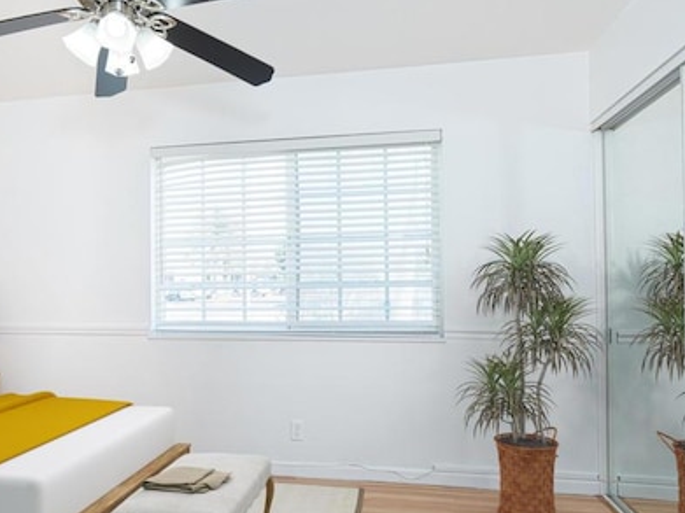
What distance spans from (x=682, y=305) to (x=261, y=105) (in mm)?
2771

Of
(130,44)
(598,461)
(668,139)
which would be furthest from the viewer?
(598,461)

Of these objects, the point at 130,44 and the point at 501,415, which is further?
the point at 501,415

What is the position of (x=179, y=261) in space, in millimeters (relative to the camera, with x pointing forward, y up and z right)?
(3935, -43, -1216)

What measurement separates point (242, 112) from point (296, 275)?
1.23 meters

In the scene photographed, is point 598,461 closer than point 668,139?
No

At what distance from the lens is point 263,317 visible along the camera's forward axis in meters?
3.83

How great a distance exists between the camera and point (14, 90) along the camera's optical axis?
3837 mm

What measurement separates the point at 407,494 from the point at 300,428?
0.81 meters

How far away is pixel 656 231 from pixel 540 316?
68 cm

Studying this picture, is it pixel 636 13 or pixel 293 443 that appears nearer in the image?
pixel 636 13

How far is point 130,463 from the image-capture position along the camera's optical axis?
252 cm

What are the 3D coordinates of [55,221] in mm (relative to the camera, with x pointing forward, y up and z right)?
(3989, 266, -2206)

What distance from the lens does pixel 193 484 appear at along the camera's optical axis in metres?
2.17

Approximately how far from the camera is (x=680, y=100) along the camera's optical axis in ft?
8.36

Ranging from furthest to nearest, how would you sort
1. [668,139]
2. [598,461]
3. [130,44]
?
[598,461] > [668,139] > [130,44]

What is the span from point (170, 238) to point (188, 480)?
214 cm

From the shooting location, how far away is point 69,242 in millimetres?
3971

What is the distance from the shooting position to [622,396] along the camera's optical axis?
3203 mm

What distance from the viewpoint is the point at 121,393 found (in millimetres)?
3867

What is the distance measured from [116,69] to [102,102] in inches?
87.7

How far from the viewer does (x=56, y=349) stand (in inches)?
155

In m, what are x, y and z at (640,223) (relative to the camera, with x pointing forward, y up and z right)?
(3.01, 0.17, 1.54)
